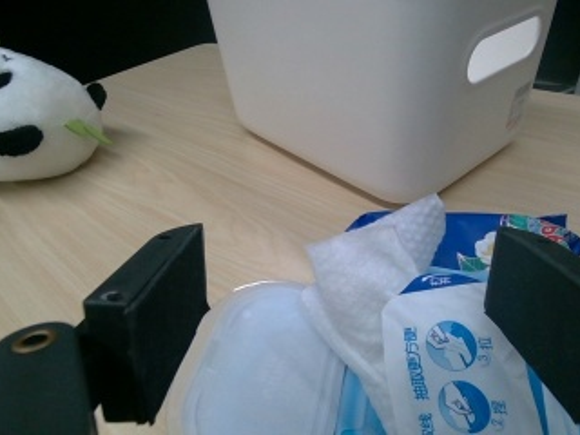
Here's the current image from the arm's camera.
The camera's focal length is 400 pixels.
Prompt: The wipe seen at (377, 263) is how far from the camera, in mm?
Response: 140

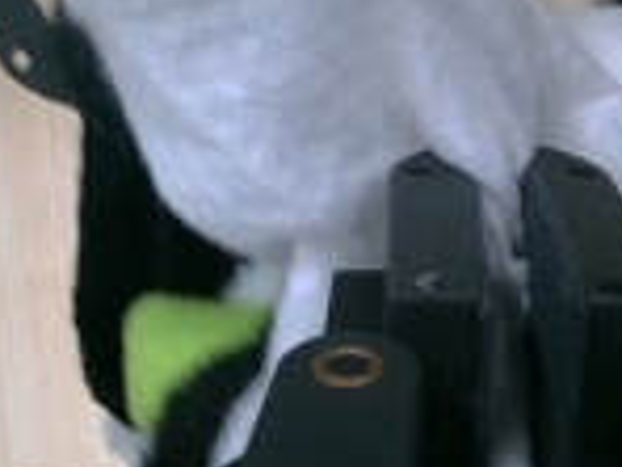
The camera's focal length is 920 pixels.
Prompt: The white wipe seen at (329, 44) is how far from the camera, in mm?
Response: 102

